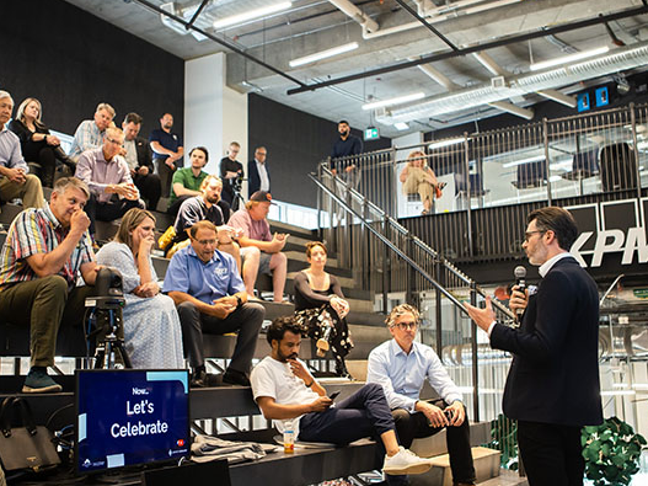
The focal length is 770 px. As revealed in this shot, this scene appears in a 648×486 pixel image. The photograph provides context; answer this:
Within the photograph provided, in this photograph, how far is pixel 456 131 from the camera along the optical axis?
17273mm

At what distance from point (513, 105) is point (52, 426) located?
14.0m

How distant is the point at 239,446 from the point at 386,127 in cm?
1399

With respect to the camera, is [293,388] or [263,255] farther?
[263,255]

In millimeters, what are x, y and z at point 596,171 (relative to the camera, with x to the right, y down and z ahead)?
(3704, -973, 10553)

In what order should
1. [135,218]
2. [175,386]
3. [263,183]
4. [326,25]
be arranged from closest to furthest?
1. [175,386]
2. [135,218]
3. [263,183]
4. [326,25]

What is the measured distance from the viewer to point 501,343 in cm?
301

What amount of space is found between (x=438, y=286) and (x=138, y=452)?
4.07m

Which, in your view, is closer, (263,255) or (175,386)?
(175,386)

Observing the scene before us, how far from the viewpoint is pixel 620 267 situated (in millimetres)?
9366

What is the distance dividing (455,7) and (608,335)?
17.1 ft

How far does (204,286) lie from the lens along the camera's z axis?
4.92 metres

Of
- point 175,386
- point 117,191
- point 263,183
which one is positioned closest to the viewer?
point 175,386

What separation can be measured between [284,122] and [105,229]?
9.36 meters

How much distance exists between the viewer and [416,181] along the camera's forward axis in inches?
430

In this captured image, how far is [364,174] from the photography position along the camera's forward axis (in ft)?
37.0

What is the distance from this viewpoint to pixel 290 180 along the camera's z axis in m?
15.5

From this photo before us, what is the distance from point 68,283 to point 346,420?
70.0 inches

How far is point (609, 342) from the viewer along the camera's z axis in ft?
36.7

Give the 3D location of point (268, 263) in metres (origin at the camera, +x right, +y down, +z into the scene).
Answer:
(-0.52, 0.19, 7.15)

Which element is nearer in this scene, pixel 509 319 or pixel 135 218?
pixel 135 218

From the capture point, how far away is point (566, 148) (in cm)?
1214

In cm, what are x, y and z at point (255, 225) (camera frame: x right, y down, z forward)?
(-64, -16, 711)
